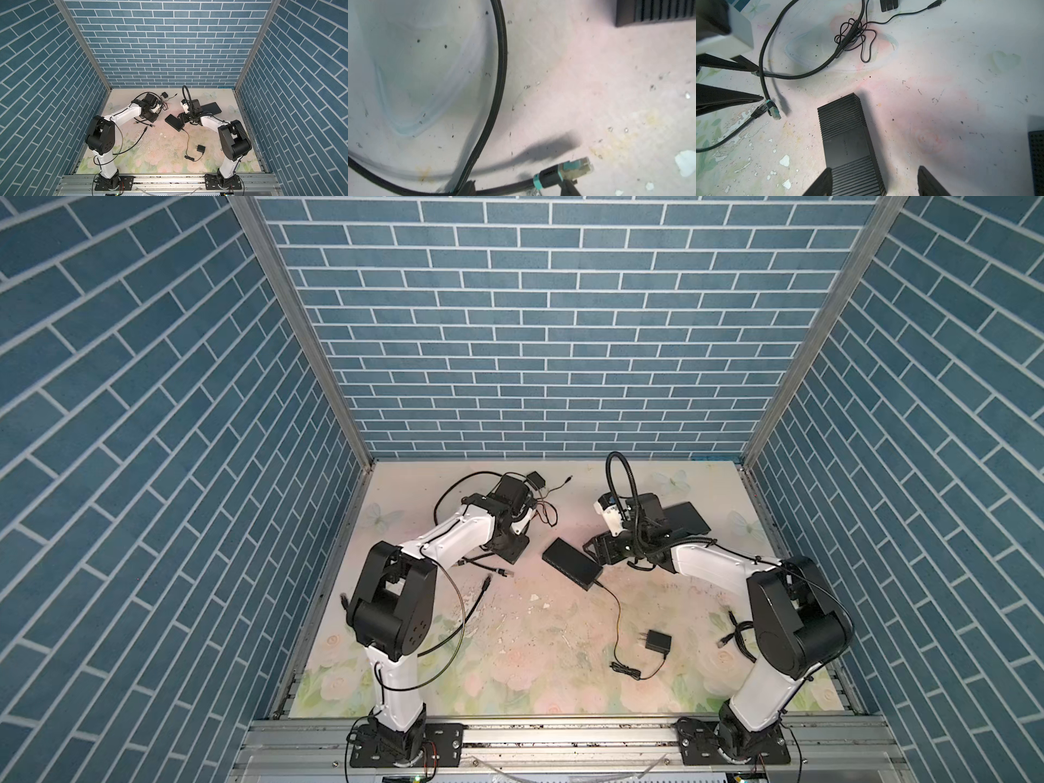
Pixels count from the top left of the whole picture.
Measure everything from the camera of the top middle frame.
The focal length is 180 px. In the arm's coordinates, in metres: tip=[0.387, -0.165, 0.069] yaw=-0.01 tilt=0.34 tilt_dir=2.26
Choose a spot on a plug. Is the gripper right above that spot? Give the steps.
Plug: pixel (573, 166)
Where the gripper would land: (530, 134)
Error right in the image ≈ 0.034 m
Error up in the image ≈ -0.011 m
Image right, in the arm's axes = (cos(yaw), sin(yaw)) = (cos(-0.01), sin(-0.01)) = (1.000, -0.010)
Image up, in the arm's axes = (-sin(yaw), cos(yaw)) = (0.010, 1.000)
Move = error right · image right + error up · image up = 0.034 · (1.000, -0.010) + (-0.011) · (0.010, 1.000) = (0.034, -0.011) m
Target = tip + move = (0.387, -0.165) + (0.034, -0.011) = (0.421, -0.176) m
Length of the move = √(0.034² + (-0.011)²) = 0.036 m
Lined up (within 0.02 m)? 0.036 ≥ 0.02, so no
